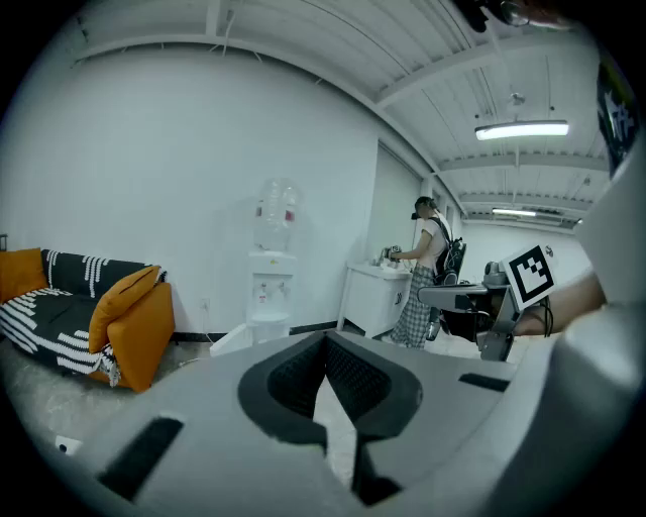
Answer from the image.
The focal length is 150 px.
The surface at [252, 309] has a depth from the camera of 866 mm.
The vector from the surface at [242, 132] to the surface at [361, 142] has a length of 1276 mm.
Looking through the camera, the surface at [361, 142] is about 1497 mm away.
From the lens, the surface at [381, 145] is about 1818 mm away.
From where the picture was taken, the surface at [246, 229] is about 1099 mm away.
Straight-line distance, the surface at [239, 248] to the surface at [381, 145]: 2253 mm.
